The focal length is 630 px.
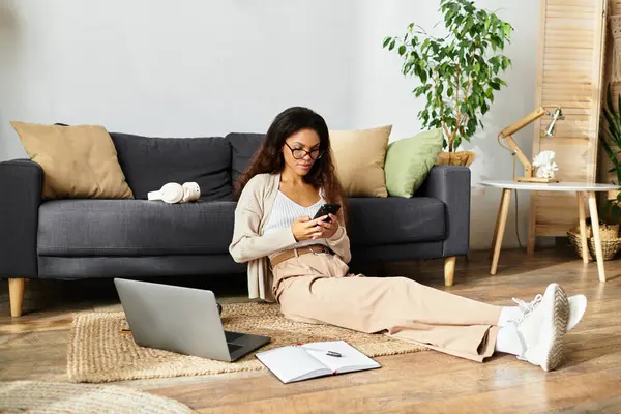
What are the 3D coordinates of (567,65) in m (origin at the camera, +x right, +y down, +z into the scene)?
(1.71, -0.94, 4.20)

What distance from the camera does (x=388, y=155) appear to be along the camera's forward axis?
337 centimetres

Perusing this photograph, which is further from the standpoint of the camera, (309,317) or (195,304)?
(309,317)

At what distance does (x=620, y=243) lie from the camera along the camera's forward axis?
3926mm

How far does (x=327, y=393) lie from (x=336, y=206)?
2.35 feet

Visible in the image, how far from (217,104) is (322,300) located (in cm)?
194

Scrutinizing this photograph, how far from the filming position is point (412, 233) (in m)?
3.06

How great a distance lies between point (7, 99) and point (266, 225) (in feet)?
6.24

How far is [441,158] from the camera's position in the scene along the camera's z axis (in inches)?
148

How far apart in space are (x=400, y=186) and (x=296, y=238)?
1.08 m

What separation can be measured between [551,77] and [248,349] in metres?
3.10

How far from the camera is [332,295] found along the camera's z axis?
2227 mm

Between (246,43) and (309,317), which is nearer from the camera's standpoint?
(309,317)

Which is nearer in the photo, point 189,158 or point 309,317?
point 309,317

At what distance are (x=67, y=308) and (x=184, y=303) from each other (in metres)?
1.03

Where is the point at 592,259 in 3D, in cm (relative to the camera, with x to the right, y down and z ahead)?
(177, 33, 395)

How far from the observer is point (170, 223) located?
104 inches

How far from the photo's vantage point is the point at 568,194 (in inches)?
169

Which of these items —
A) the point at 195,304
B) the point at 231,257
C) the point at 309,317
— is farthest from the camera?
the point at 231,257

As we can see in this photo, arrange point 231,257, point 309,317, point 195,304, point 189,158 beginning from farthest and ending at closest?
point 189,158 > point 231,257 > point 309,317 > point 195,304

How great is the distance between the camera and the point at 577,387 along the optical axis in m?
1.80

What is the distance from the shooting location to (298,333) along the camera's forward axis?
7.38ft

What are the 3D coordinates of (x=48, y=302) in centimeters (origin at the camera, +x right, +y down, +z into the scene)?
(-115, 42, 276)
